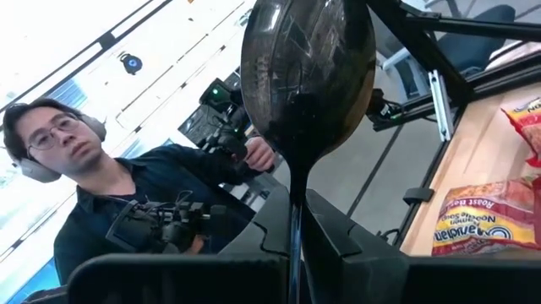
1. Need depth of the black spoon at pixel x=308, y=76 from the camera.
8.8cm.
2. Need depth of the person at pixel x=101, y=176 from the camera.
71.9cm.
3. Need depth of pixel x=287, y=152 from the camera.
9.3cm.
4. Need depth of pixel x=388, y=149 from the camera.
240.8cm.
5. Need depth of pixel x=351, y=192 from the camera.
238.2cm.
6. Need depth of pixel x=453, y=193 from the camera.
40.0cm.
